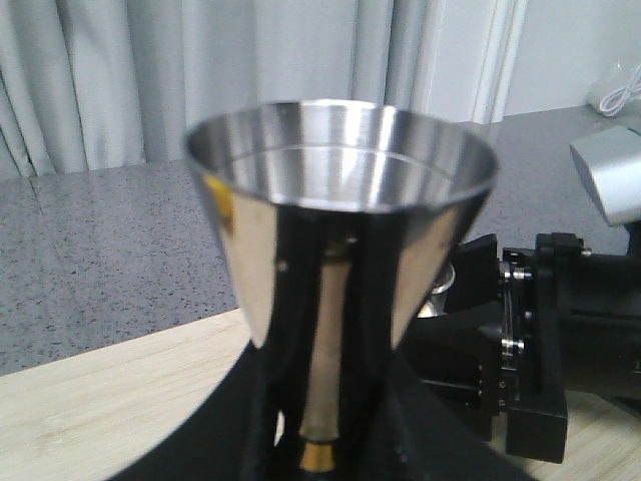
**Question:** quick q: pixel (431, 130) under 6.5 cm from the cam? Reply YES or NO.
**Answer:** NO

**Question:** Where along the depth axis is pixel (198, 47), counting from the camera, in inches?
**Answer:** About 21.4 in from the camera.

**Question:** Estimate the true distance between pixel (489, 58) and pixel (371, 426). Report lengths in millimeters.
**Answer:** Best guess: 832 mm.

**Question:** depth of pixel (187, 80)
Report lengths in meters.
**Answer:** The depth is 0.558 m.

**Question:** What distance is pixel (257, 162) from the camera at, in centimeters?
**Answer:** 9.7 cm from the camera.

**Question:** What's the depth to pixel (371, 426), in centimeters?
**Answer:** I'd say 7.4 cm.

